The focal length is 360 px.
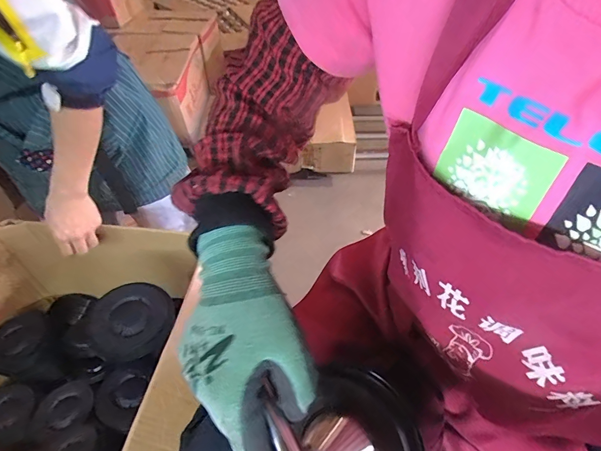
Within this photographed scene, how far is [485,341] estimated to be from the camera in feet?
0.891

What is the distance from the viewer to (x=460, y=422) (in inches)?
13.86

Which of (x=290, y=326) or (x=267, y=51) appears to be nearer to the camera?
(x=290, y=326)

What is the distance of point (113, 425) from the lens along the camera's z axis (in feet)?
2.214

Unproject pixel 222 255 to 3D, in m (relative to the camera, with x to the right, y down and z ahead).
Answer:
(-0.053, 0.021, 0.257)

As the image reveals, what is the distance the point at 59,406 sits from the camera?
77.7 cm

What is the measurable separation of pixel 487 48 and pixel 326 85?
0.557 feet

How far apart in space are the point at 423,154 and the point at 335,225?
1.449 m

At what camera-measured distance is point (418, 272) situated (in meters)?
0.299

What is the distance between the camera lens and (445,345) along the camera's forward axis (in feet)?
1.006

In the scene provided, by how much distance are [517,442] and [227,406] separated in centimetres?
28.1

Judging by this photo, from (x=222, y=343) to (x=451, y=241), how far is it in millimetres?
163

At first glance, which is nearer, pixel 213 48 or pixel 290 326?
pixel 290 326

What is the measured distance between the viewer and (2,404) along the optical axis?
797mm

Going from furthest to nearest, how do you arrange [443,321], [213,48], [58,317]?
[213,48] > [58,317] > [443,321]

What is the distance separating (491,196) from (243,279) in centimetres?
16.5

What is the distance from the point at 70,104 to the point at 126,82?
0.198 m

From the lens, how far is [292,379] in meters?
0.236

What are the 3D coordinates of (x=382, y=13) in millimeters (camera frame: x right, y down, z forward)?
(55, -141, 237)

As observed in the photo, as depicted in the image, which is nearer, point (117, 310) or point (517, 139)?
point (517, 139)

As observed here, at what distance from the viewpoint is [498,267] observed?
0.704 ft

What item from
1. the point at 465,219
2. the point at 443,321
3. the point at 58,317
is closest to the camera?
the point at 465,219

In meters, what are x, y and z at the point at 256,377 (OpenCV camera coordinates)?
(-0.027, 0.096, 0.233)
